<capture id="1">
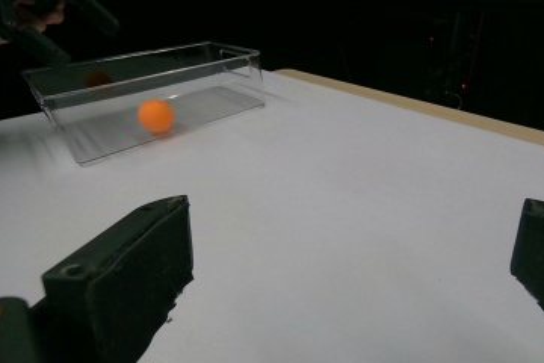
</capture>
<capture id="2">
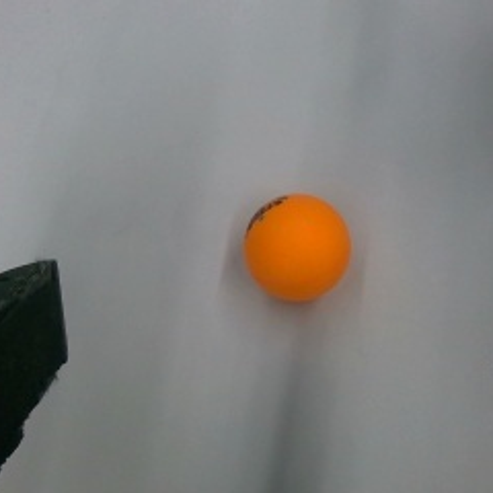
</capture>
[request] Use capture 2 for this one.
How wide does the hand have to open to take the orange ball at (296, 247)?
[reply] Approx. 0.038 meters
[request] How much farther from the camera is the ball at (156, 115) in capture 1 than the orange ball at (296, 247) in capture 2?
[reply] 0.236 meters
